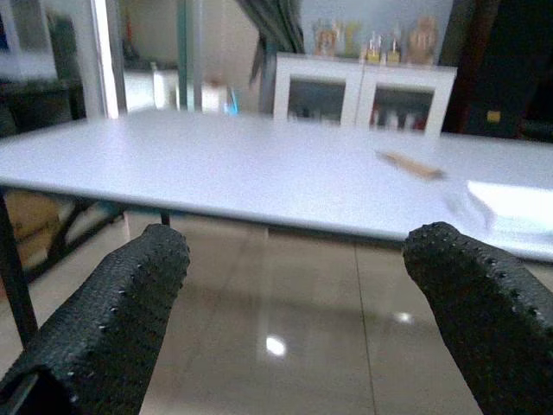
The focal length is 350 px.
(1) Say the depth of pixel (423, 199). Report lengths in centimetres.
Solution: 53.1 cm
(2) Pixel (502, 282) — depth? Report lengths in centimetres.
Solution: 6.9 cm
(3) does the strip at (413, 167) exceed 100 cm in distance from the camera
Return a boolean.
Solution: False
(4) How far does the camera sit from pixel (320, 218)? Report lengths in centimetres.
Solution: 45.2 cm
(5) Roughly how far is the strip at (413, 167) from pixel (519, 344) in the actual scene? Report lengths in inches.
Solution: 25.7 in
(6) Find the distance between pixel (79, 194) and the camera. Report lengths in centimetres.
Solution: 49.0 cm
